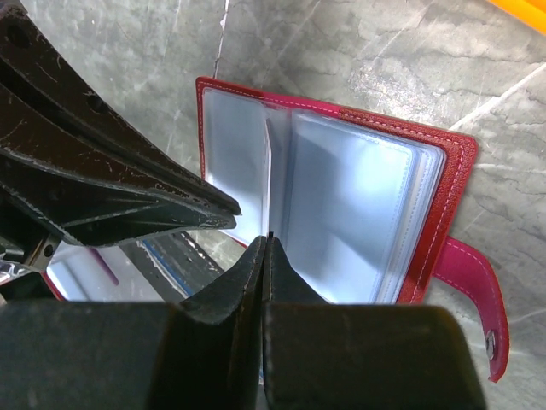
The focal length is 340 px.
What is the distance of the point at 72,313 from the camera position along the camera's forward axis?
1.32 inches

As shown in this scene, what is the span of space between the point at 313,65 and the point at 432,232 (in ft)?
0.297

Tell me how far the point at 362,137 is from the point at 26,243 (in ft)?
0.528

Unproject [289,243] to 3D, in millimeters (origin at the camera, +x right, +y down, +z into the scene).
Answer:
(6, 23, 192)

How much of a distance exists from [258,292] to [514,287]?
0.350ft

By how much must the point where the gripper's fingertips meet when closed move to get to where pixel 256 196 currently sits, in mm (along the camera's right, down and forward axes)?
(-8, -23, 50)

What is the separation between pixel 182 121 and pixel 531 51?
19.7 cm

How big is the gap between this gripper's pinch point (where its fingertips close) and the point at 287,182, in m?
0.041

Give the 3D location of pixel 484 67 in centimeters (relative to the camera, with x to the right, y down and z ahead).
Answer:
(6.9, -4.6, 11.2)

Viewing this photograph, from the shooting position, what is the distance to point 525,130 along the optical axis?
4.35 inches

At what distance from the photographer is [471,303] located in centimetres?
14.4

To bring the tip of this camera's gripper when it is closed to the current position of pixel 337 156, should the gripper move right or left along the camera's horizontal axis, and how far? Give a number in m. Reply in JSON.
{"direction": "right", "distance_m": 0.031}

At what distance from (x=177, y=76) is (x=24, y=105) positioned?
0.118m

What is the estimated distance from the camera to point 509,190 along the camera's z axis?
0.120 meters

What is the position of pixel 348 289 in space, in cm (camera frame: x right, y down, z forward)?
(3.6, 4.4, 17.2)

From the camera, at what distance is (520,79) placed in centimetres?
10.7

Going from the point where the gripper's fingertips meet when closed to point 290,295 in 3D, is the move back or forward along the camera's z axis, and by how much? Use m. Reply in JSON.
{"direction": "back", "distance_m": 0.066}

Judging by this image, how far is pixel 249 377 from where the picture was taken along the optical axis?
63mm

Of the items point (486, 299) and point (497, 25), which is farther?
point (486, 299)

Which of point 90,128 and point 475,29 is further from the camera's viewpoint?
point 90,128

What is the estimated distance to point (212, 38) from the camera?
0.189 metres

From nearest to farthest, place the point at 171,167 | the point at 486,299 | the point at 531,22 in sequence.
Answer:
the point at 531,22 → the point at 486,299 → the point at 171,167

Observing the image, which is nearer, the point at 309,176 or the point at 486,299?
the point at 486,299

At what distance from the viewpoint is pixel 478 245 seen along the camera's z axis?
134mm

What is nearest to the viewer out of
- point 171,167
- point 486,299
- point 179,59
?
point 486,299

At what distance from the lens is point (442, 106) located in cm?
12.5

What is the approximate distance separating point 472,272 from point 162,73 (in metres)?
0.221
